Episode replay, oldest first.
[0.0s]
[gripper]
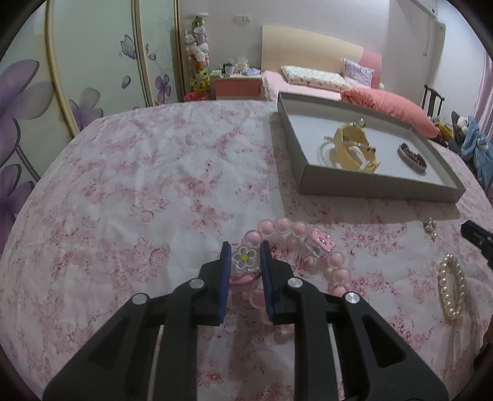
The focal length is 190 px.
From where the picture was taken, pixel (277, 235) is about 130 mm away.
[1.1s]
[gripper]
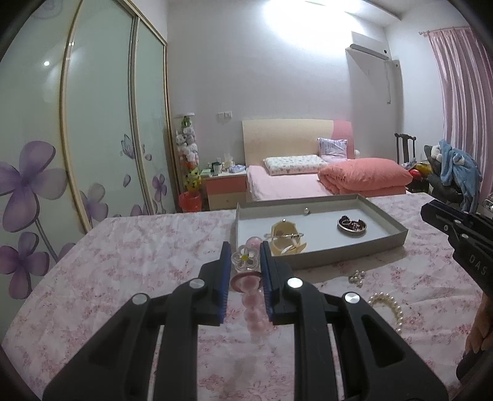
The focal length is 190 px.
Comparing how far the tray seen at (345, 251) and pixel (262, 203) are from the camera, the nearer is the tray seen at (345, 251).
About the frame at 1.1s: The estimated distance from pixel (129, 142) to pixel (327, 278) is 1519 mm.
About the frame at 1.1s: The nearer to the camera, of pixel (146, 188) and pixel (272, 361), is pixel (272, 361).
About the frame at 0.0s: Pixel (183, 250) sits 133 mm from the camera.
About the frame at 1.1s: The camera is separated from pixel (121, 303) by 203 mm.
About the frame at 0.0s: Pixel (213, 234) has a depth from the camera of 143 mm.
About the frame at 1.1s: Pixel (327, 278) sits 242 mm from the camera.
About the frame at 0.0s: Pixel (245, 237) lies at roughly 130 mm from the camera.
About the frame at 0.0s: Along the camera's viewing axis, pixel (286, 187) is 178 mm out.
